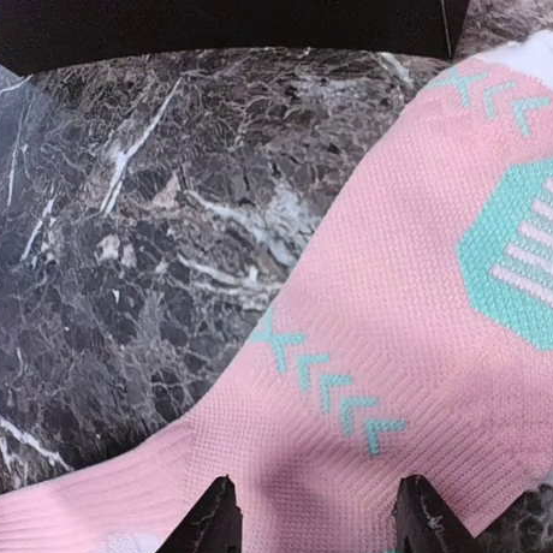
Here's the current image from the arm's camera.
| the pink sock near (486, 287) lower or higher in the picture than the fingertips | higher |
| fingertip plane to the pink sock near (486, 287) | 21 mm |
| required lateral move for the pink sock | right |
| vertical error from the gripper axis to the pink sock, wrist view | up by 48 mm |
